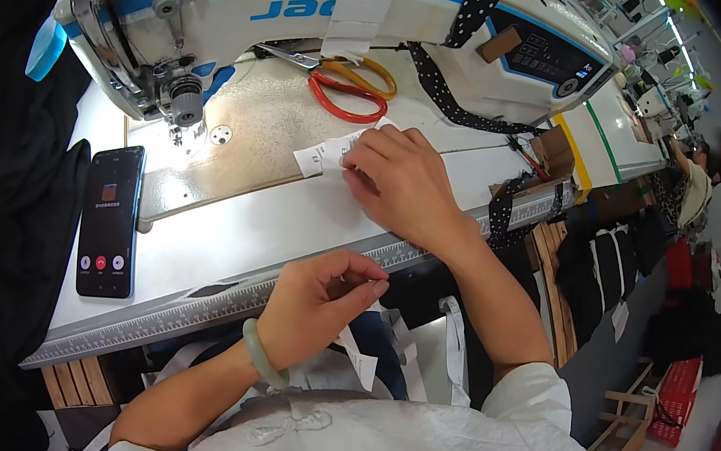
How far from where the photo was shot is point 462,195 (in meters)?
0.35

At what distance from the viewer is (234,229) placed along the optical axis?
269mm

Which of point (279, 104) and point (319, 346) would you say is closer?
point (319, 346)

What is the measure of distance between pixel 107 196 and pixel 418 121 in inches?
14.52

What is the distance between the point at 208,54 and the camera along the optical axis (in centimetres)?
15.1

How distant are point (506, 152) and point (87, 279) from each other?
548 millimetres

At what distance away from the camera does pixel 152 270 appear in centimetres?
23.2

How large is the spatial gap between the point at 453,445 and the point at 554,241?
32.64 inches

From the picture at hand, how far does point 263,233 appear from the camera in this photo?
276 mm

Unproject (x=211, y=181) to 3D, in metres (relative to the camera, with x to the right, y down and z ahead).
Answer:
(-0.148, -0.047, 0.271)

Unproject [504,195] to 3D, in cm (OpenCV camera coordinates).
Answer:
(18.5, -4.2, 34.8)

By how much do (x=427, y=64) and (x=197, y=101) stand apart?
0.26m

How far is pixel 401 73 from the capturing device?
37.4 centimetres

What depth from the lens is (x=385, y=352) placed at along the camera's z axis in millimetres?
484

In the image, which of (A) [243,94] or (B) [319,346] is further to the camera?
(A) [243,94]

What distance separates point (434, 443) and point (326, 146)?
1.019 feet

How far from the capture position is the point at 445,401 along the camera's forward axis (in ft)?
2.01

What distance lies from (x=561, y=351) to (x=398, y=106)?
87.4cm

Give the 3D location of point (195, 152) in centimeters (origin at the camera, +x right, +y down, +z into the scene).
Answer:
(-17.1, -8.2, 27.2)

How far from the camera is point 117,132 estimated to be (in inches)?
9.87
